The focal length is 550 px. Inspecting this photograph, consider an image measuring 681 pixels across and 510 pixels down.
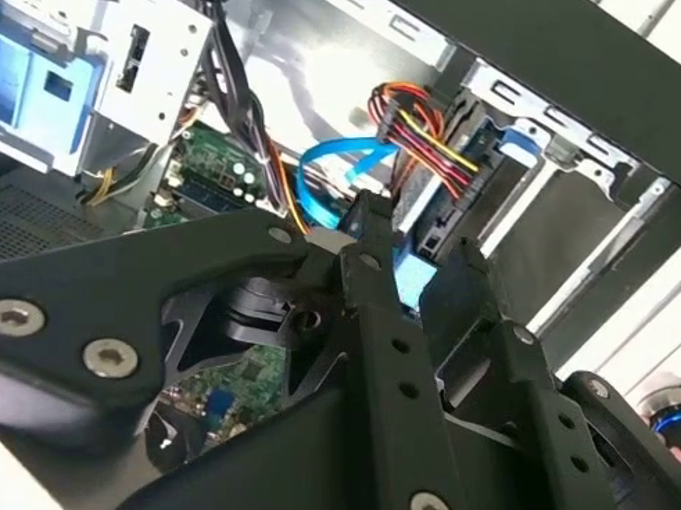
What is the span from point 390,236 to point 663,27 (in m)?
0.33

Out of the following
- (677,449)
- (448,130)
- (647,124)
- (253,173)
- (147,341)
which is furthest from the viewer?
(677,449)

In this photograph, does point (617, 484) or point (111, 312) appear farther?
point (617, 484)

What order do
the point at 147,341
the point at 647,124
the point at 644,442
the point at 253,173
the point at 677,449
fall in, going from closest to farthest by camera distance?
the point at 147,341, the point at 644,442, the point at 647,124, the point at 253,173, the point at 677,449

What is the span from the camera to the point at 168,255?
9.1 centimetres

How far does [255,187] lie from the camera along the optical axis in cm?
41.3

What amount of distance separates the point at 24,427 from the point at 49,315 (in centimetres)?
1.4

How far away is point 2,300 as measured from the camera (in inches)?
2.73

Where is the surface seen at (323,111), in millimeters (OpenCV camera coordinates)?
(-11, -103, 401)

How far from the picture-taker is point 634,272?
0.783 ft

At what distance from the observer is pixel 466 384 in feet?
0.41

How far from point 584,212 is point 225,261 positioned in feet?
0.87

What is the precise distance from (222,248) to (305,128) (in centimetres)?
32.2

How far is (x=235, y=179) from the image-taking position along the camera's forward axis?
409 mm

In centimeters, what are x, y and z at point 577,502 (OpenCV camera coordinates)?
(3.2, 3.4, 7.1)

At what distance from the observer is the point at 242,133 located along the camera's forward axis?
0.34 metres

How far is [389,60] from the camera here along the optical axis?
379 mm

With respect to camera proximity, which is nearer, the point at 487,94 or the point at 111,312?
the point at 111,312

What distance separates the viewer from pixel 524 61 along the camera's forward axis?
20.6 cm

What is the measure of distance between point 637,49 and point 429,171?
108mm

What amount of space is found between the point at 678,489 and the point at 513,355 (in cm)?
3.8

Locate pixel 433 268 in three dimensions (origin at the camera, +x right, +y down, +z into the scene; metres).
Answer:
(0.046, 0.007, 0.271)

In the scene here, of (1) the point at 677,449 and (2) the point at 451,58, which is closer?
(2) the point at 451,58
